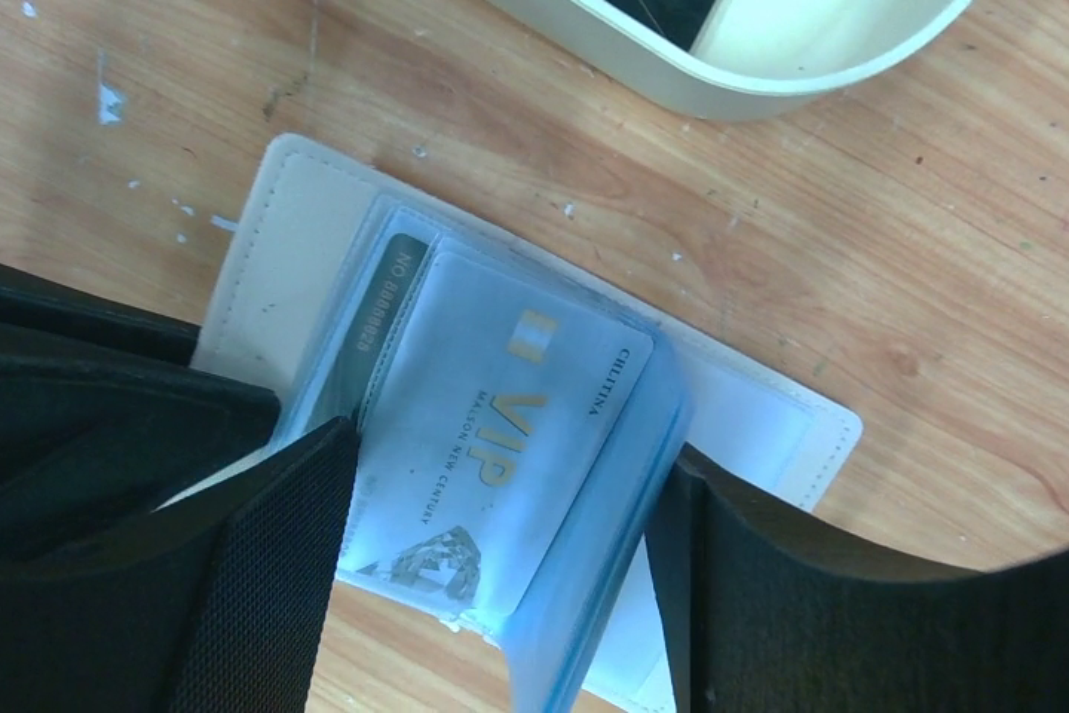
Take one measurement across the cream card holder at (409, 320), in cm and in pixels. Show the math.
True size ≈ 9.2 cm
Edges: (400, 601), (576, 269)
Apparent size = √((576 - 400)² + (601 - 269)²) = 376 px
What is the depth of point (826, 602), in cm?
5.7
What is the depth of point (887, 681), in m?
0.053
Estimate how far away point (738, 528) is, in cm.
8.4
